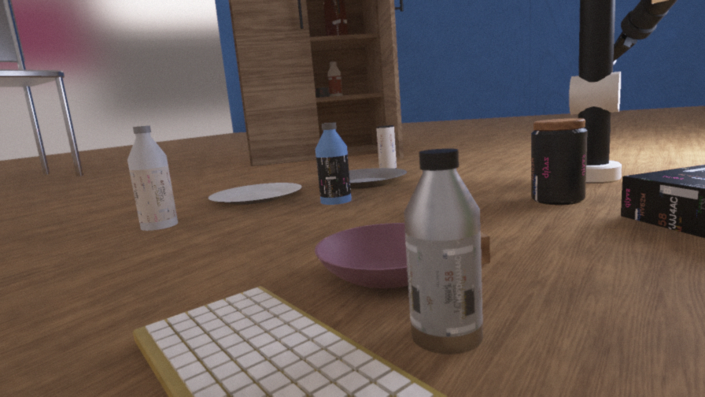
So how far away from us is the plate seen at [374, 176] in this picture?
The depth is 117.8cm.
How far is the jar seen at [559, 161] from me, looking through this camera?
Around 72.2cm.
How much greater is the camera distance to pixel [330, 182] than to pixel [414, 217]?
56.5cm, approximately.
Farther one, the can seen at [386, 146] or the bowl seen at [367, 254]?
the can
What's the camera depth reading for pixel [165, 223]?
Around 82.1cm.
